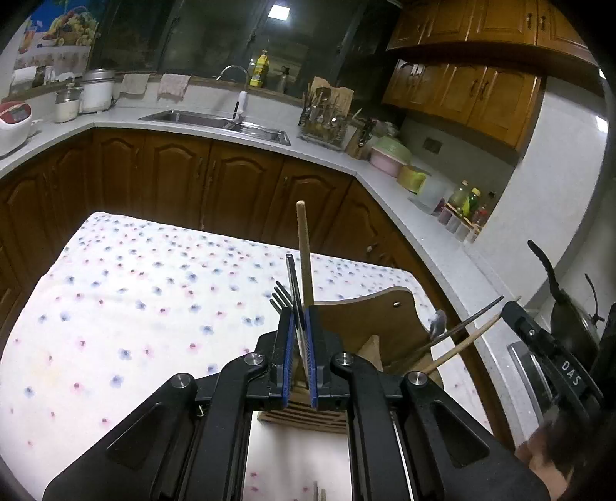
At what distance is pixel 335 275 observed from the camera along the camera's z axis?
470 millimetres

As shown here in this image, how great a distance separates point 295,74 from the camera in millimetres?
1326

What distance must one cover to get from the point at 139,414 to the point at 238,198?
3.872ft

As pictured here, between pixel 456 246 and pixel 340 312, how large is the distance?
81.9 cm

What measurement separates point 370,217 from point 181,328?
2.774 feet

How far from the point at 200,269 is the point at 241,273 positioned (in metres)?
0.071

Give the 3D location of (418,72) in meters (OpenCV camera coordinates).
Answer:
(0.759, -1.124, 1.007)

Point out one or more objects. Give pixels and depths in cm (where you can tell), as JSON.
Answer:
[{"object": "thin dark rod-like utensil", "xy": [292, 281]}, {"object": "black metal fork", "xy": [280, 296]}, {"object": "long pale wooden handle", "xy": [303, 254]}, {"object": "light brown wooden utensil holder", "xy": [369, 320], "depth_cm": 18.9}]

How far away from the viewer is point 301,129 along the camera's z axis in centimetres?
141.3

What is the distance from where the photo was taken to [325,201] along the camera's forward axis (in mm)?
1216

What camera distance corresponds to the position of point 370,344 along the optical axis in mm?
192

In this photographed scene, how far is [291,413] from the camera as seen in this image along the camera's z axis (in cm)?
18.6

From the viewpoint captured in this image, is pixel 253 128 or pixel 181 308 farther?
pixel 253 128

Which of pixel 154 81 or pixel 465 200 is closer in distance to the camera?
pixel 465 200

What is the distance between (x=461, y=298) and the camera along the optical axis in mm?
468

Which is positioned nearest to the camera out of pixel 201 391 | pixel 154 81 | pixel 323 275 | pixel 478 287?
pixel 201 391

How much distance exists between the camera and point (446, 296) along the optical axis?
0.509m

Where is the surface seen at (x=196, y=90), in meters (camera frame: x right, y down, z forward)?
(-0.656, -1.062, 1.186)
